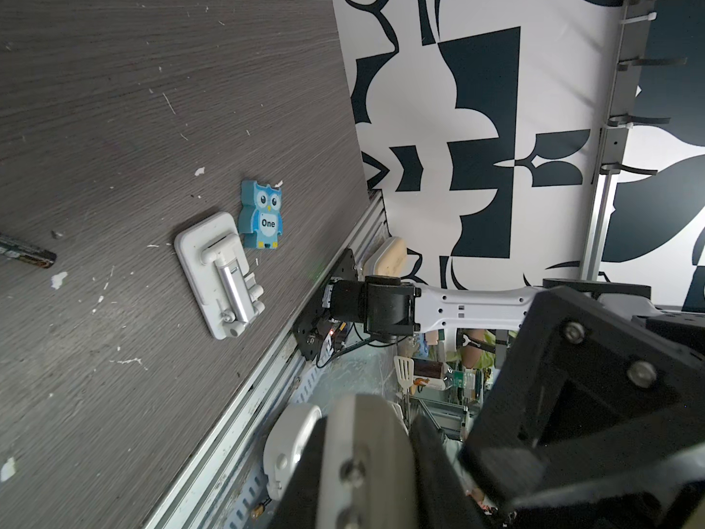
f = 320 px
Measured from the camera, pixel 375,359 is 0.757 m away.
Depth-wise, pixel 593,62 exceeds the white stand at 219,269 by 0.168 m.
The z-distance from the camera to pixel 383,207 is 0.769 m.
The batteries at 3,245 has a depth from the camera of 0.192 m.
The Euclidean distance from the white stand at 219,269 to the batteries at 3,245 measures 0.143 m.
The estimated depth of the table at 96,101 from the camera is 0.234 m.
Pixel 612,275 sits 0.650 m from the camera.
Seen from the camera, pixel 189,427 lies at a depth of 0.320 m.
